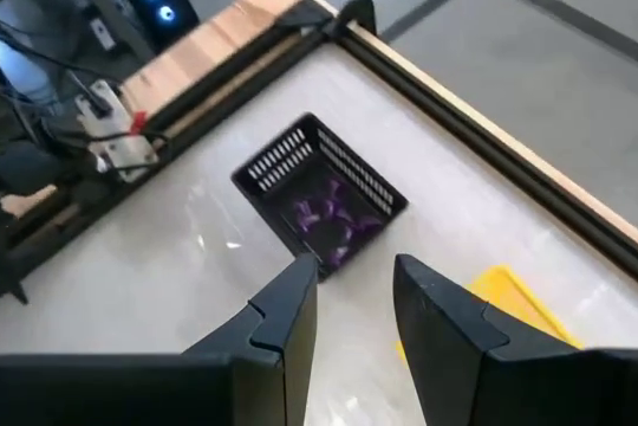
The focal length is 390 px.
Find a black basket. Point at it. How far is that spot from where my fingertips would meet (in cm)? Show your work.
Where the fingertips would meet: pixel (363, 277), depth ≈ 10.9 cm
Black basket: pixel (325, 201), depth ≈ 42.6 cm
Ahead = object depth - fingertip depth = 42.6 - 10.9 = 31.7 cm
Right of the fingertips ≈ -1.1 cm
Down from the fingertips ≈ -3.0 cm
Total distance = √(ahead² + right² + down²) = √(31.7² + (-1.1)² + (-3.0)²) = 31.9 cm
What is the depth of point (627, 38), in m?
1.42
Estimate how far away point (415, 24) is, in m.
1.63
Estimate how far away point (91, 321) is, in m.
0.43
